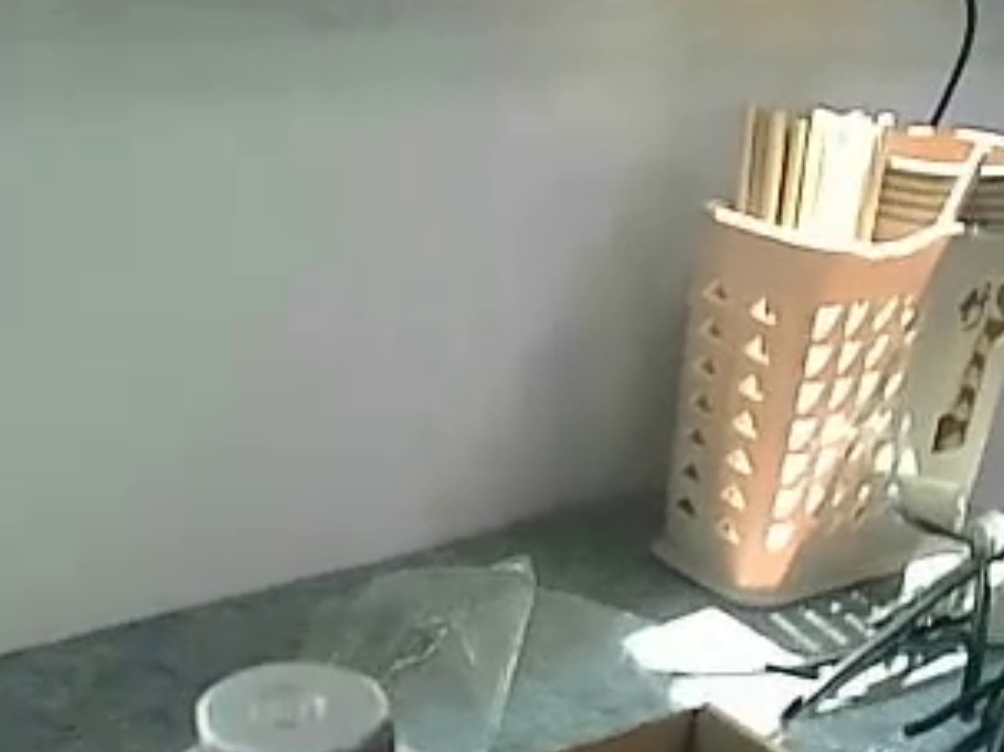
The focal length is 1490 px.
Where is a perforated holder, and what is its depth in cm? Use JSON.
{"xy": [800, 322], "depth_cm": 57.6}
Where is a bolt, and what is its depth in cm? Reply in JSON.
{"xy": [316, 750], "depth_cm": 10.1}
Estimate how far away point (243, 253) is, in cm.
54.8
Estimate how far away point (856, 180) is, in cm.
60.4
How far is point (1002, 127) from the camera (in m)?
0.719
